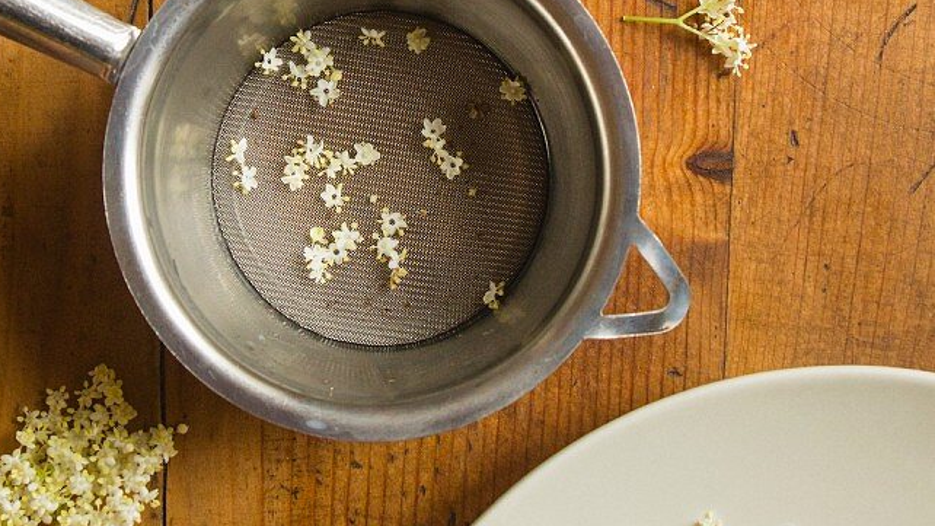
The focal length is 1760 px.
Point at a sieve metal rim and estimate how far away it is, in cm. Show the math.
Position in the image: (603, 120)
Opposite edges: (123, 72), (685, 283)
Size in the image = √((685 − 123)² + (283 − 72)²) = 600 px
True size ≈ 12.5 cm
Distance from the camera = focal length × true size ÷ size in the image = 1760 × 12.5 ÷ 600 = 36.7 cm
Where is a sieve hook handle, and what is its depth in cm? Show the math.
Position in the image: (666, 280)
Opposite edges: (634, 332), (664, 245)
Size in the image = √((664 − 634)² + (332 − 245)²) = 92 px
True size ≈ 2.0 cm
Distance from the camera = focal length × true size ÷ size in the image = 1760 × 2.0 ÷ 92 = 38.3 cm
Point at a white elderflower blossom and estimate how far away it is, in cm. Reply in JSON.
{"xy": [32, 504], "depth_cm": 40.0}
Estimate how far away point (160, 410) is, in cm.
40.8
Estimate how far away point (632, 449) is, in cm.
39.7
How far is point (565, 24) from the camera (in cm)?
37.0
